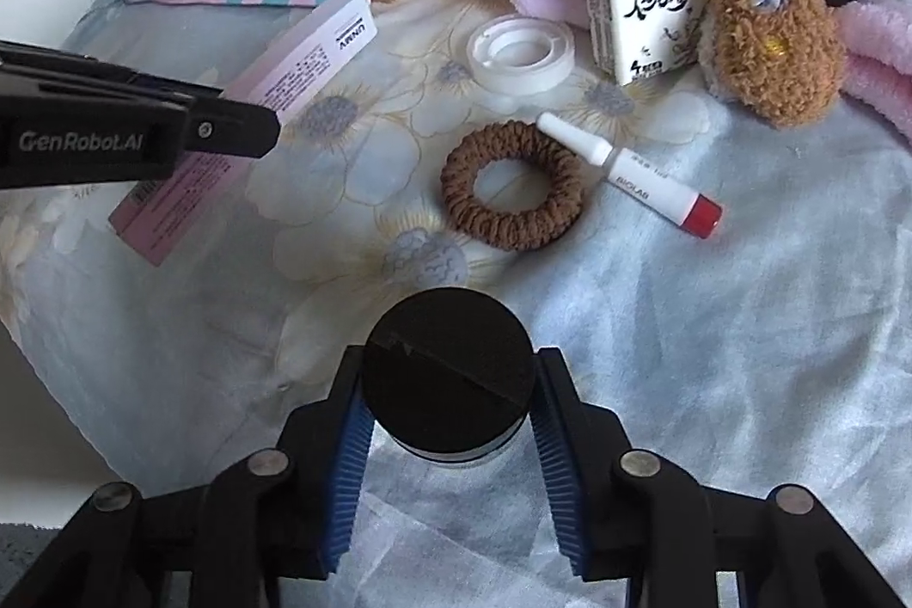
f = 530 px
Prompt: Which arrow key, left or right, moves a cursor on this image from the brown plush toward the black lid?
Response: left

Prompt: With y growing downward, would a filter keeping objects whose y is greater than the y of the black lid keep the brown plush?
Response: no

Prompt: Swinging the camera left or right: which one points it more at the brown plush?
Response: right

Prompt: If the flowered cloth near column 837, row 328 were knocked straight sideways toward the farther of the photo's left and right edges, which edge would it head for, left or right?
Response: left

